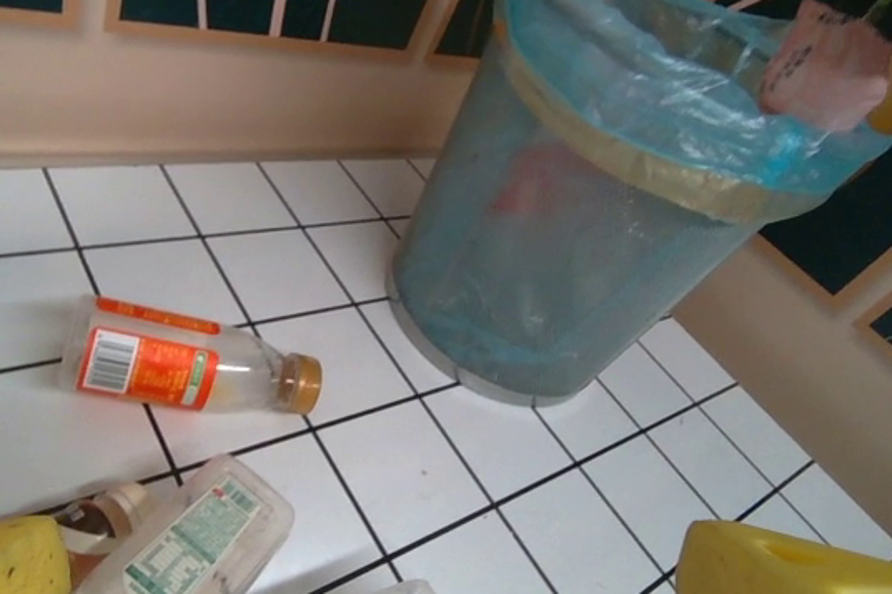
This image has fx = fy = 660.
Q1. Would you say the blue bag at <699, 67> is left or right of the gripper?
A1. That's right.

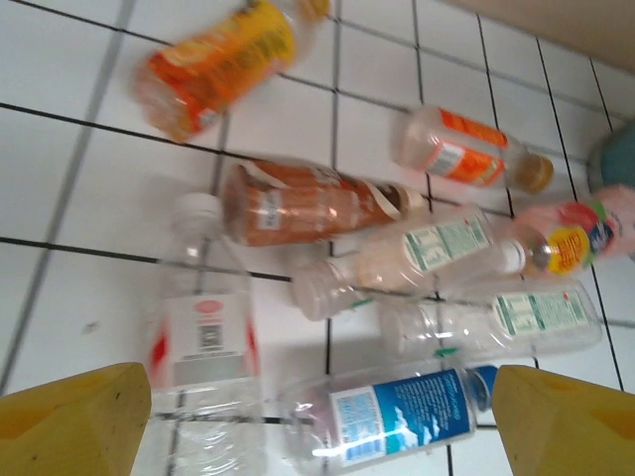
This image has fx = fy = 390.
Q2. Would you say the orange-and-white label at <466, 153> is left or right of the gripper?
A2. That's right.

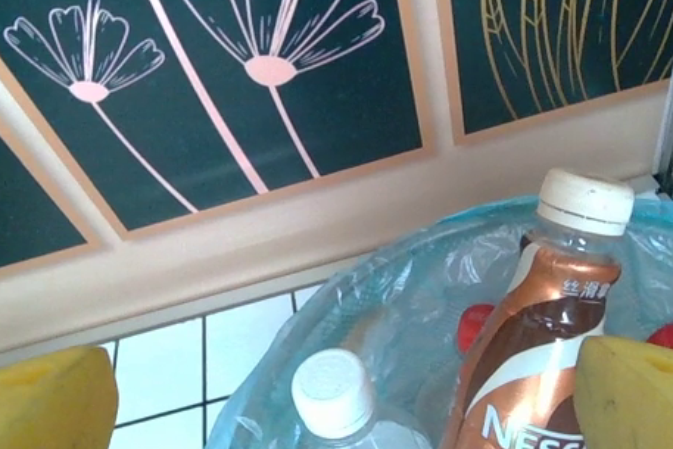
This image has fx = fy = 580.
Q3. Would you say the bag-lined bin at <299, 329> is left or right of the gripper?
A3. That's left.

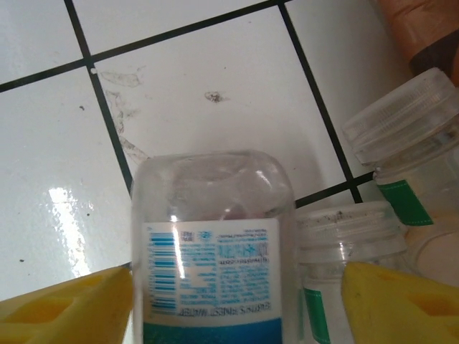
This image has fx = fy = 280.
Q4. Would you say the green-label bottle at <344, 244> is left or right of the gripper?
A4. That's right.

